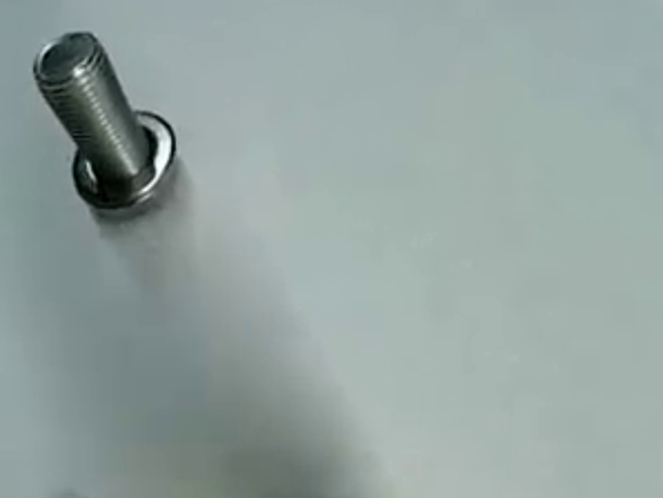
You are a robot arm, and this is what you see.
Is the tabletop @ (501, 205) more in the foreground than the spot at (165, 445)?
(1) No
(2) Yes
(1) No
